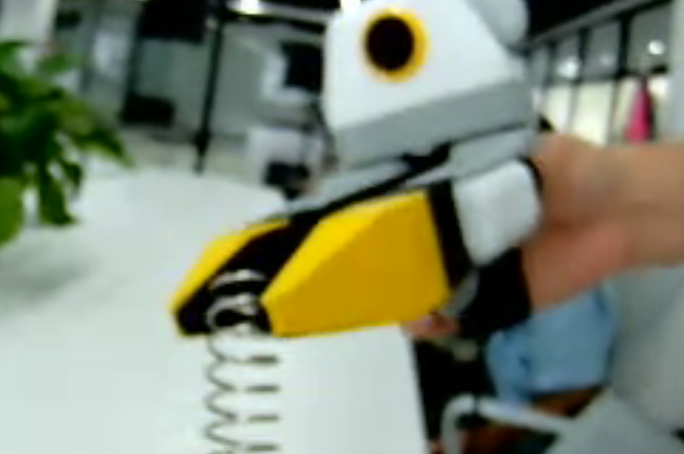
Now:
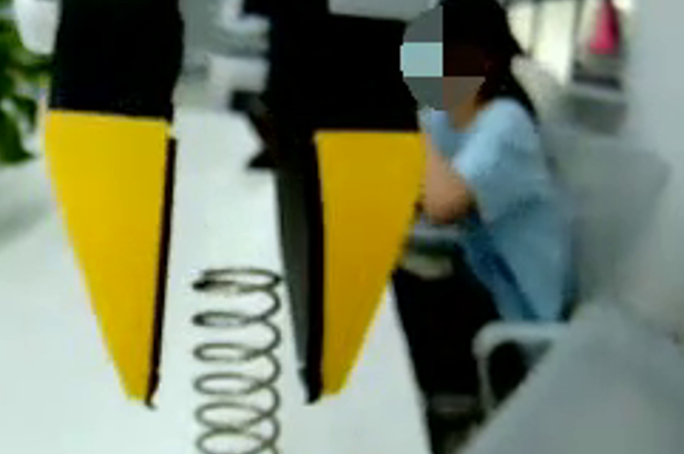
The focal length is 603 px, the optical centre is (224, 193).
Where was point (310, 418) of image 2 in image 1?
out of view
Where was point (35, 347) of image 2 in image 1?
[68, 405]
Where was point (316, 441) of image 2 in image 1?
out of view
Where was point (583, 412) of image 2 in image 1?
out of view
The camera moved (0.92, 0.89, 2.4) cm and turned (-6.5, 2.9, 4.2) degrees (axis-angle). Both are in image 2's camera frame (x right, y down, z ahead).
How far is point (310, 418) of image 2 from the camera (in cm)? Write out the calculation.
Same point in image 1: out of view, so can't triangulate
Depth by eye: about 40.8 cm
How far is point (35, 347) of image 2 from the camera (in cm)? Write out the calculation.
Same point in image 1: (68, 405)
Lens distortion: too large to triangulate
Depth by eye: about 45.6 cm
